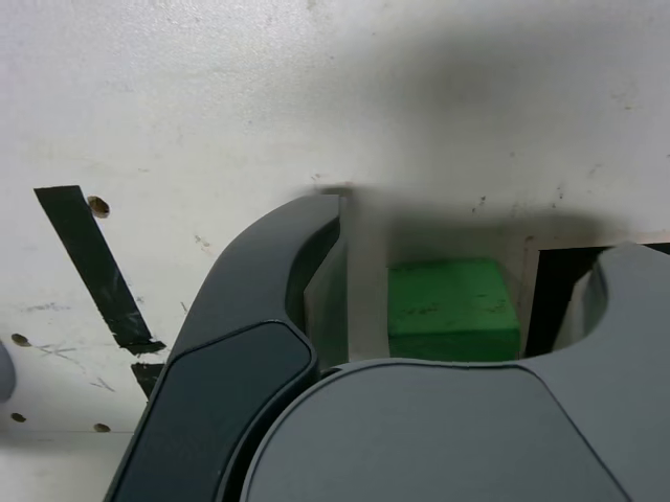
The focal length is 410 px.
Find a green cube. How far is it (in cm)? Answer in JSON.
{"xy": [450, 307], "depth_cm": 12.6}
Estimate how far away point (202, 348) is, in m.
0.072
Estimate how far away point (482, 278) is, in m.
0.136
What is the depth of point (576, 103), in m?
0.117
